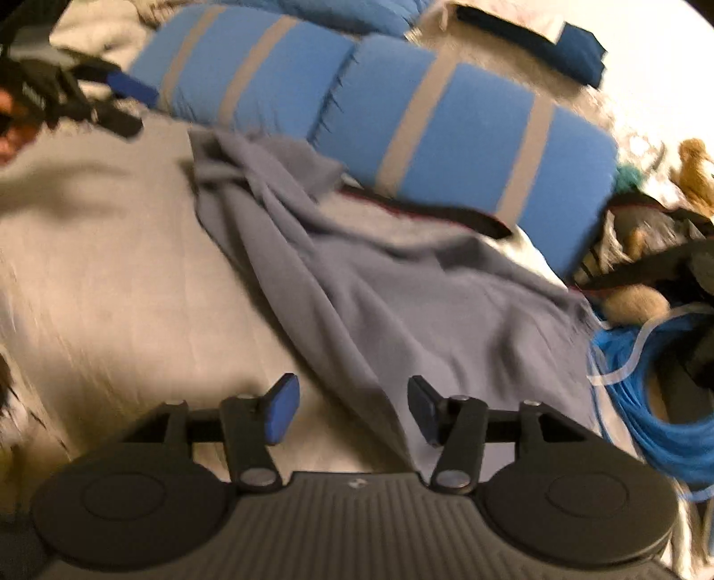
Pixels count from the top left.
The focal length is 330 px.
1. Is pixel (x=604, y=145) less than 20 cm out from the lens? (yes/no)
no
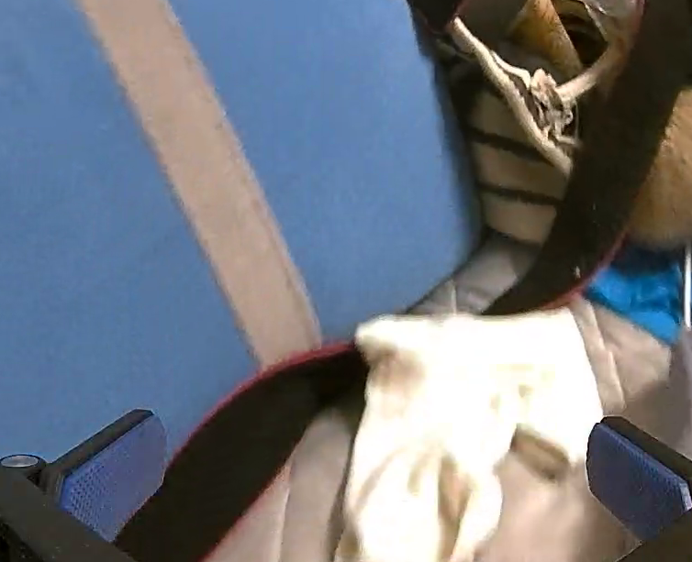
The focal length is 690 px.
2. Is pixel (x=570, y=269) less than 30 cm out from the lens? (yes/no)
no
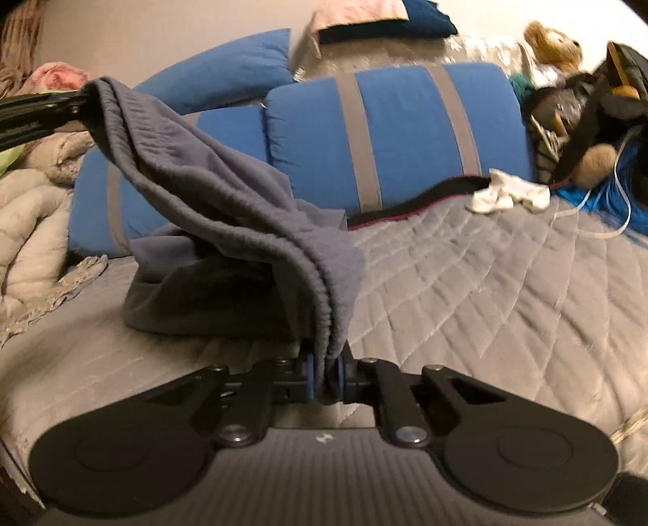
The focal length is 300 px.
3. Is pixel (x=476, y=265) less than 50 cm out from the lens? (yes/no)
yes
